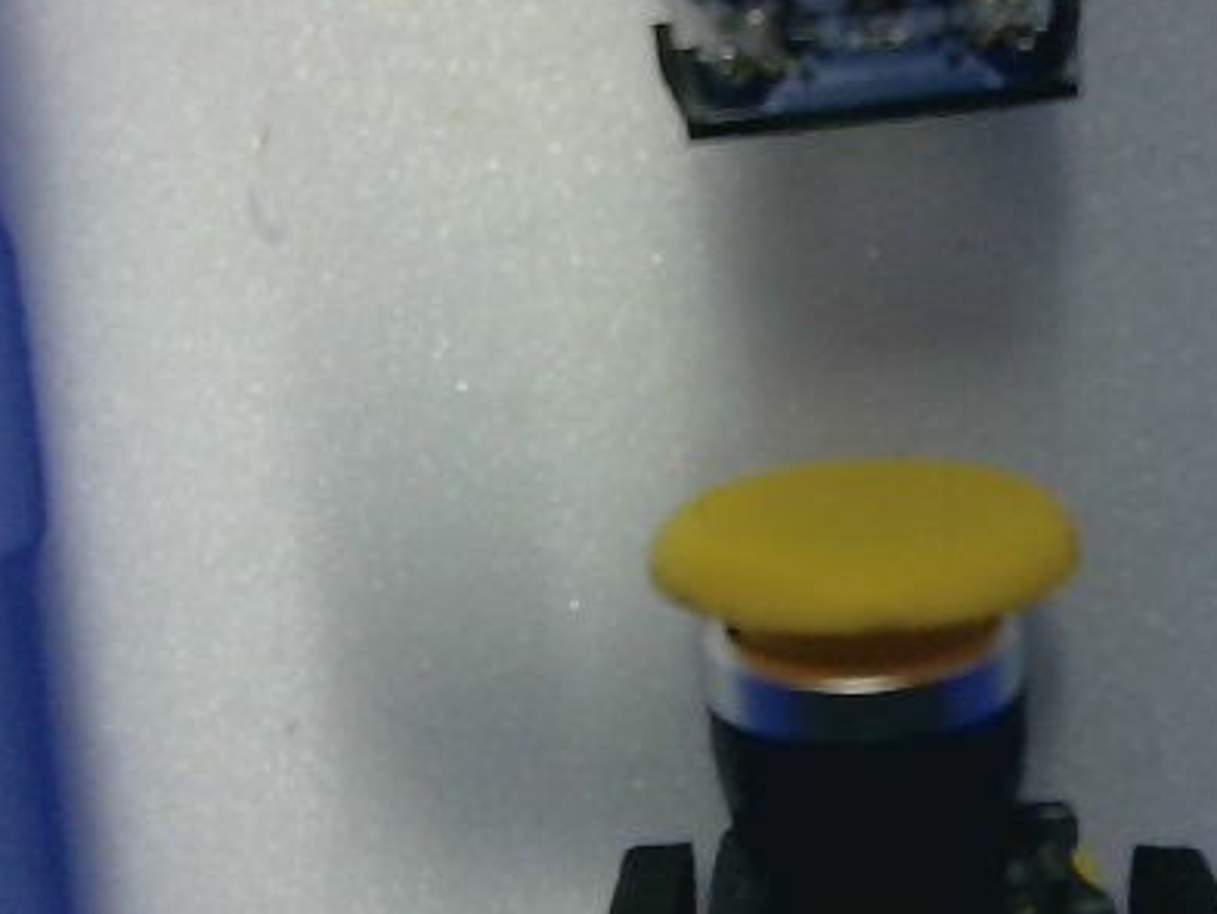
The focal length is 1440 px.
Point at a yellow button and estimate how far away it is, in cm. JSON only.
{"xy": [825, 543], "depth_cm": 13.0}
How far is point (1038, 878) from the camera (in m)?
0.132
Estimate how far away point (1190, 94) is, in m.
0.145
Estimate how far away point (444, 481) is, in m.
0.150
